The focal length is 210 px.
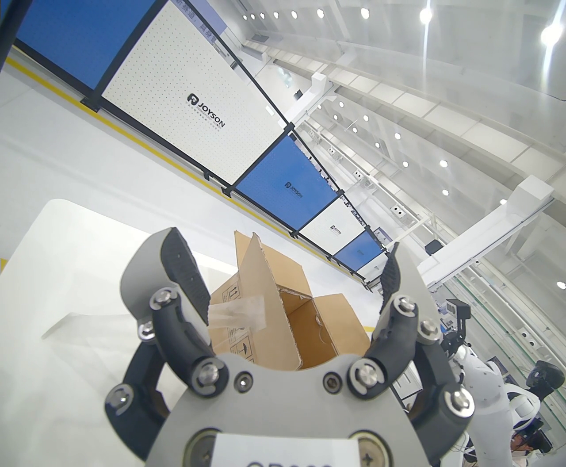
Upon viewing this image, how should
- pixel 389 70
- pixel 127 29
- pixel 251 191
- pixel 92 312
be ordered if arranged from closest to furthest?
1. pixel 92 312
2. pixel 127 29
3. pixel 251 191
4. pixel 389 70

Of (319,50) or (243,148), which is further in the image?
(319,50)

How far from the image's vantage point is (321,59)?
6.333 meters

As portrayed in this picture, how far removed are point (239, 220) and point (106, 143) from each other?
1.378 meters

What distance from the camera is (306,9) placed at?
17.686 feet

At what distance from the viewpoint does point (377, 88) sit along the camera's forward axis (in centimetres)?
580.4

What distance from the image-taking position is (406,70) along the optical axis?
4967 mm

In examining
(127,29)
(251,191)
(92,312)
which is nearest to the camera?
(92,312)

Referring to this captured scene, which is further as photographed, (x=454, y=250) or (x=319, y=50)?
(x=319, y=50)

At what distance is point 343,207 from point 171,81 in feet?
9.450

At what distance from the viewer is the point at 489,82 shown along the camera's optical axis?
3858mm

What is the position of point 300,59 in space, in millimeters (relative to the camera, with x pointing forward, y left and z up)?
(6658, -361, 5671)

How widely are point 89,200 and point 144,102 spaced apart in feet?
3.832

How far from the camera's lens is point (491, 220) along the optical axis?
15.522 feet

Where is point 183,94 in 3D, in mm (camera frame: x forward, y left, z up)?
(1861, 966, 1269)

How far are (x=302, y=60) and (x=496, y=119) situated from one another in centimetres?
569.3

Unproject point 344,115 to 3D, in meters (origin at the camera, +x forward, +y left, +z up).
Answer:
(7.053, -1.880, 4.021)

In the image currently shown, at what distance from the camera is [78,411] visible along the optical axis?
24.5 cm

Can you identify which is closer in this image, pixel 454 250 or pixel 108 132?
pixel 108 132

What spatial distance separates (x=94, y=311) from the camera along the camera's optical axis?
13.33 inches

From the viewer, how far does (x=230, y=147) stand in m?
2.347

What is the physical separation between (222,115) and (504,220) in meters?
6.156

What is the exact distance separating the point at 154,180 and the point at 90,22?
1198 millimetres
